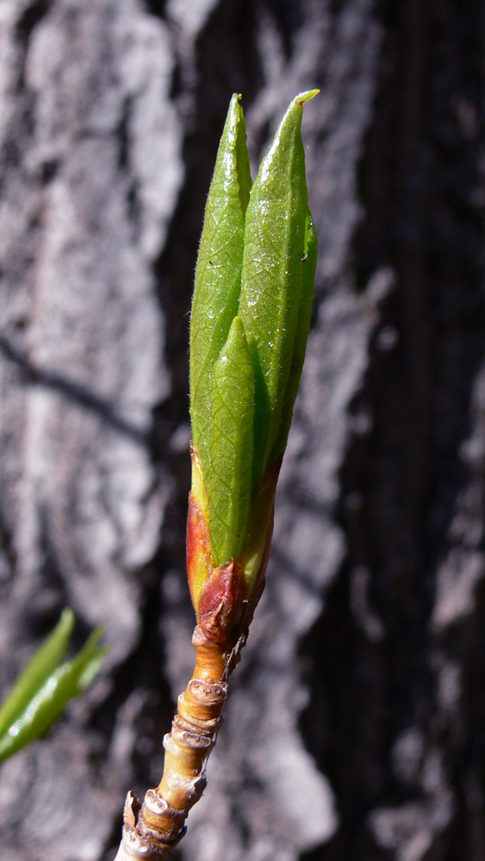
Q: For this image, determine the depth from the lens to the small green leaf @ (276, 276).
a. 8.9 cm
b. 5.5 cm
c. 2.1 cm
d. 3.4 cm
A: b
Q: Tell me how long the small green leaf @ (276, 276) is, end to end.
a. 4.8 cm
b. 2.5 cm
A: b
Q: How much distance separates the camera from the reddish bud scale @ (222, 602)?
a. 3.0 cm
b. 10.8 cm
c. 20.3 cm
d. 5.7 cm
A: d
